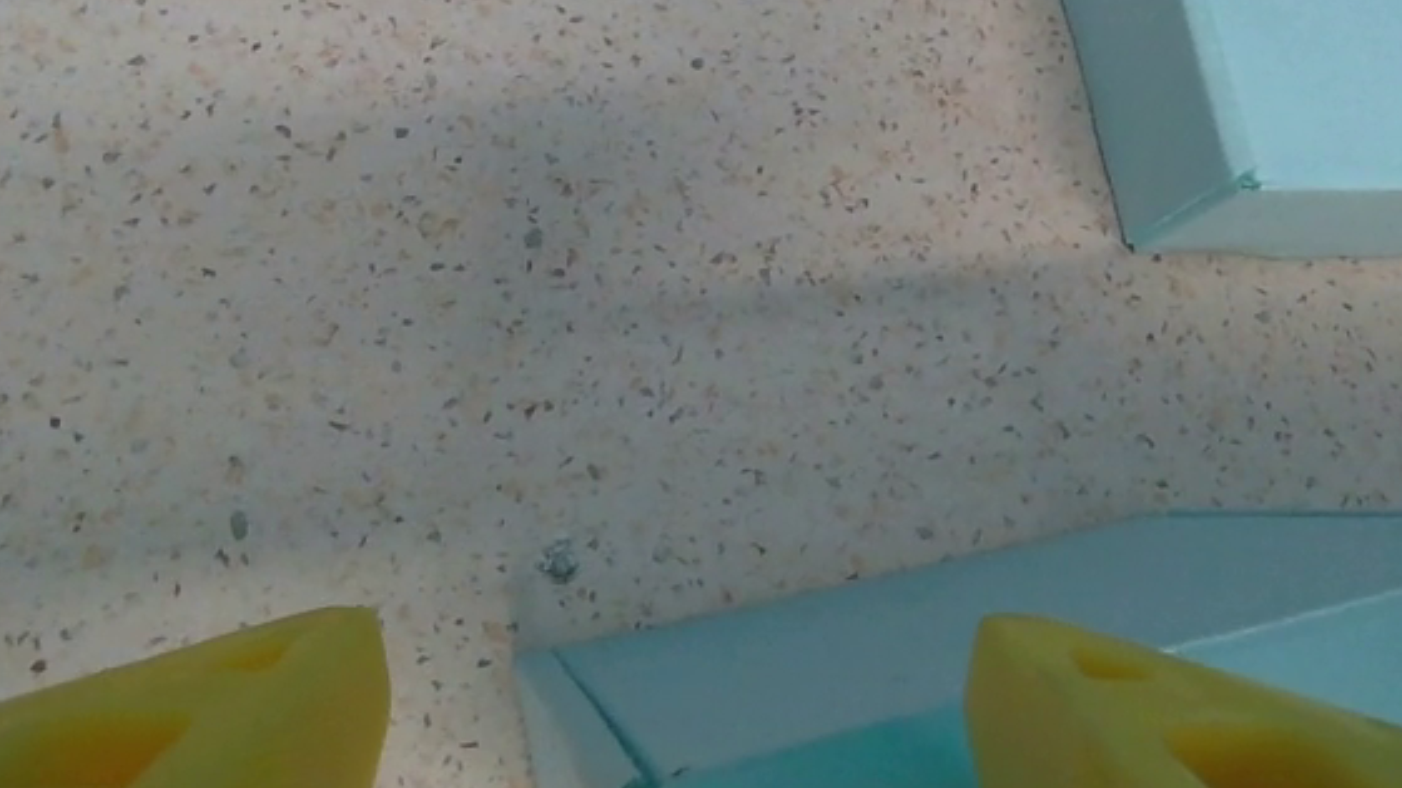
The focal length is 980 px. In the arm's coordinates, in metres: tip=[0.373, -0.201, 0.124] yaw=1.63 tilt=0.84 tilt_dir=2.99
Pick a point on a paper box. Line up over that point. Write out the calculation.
Paper box: pixel (864, 661)
Going straight down, the gripper lands at: (573, 657)
Offset right in the picture ~ 0.036 m
Offset up in the picture ~ 0.000 m
Picture right, in the arm's axes = (cos(yaw), sin(yaw)) = (cos(1.63), sin(1.63)) = (-0.059, 0.998)
Picture up, in the arm's axes = (-sin(yaw), cos(yaw)) = (-0.998, -0.059)
Move = offset right * picture right + offset up * picture up = 0.036 * (-0.059, 0.998) + 0.000 * (-0.998, -0.059) = (-0.002, 0.036) m
New position = tip + move = (0.373, -0.201) + (-0.002, 0.036) = (0.371, -0.165) m
Distance to move = sqrt((-0.002)**2 + 0.036**2) = 0.036 m
Lined up to begin with (within 0.02 m)? 0.036 >= 0.02, so no
